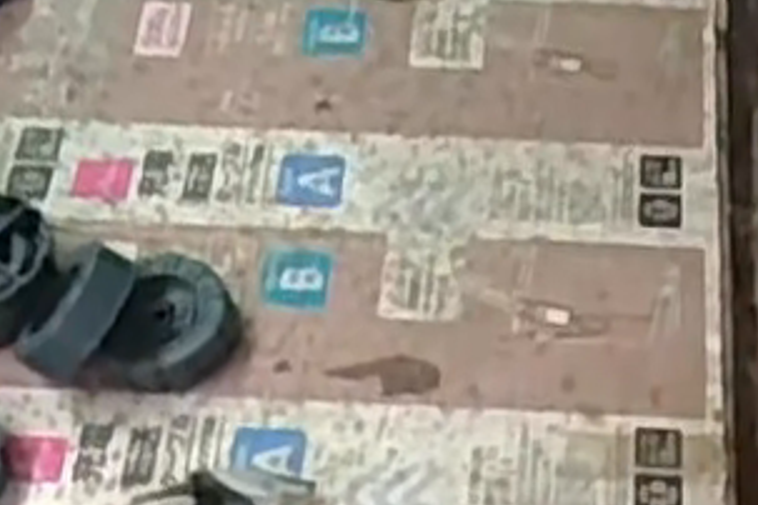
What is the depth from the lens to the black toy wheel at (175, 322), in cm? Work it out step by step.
Edges: (199, 260), (141, 392)
True size parallel to the image plane ≈ 4.0 cm
Size in the image = √((199 − 141)² + (392 − 260)²) = 144 px
Focal length ≈ 1580 px
Distance = focal length × true size / size in the image = 1580 × 4.0 / 144 = 43.9 cm
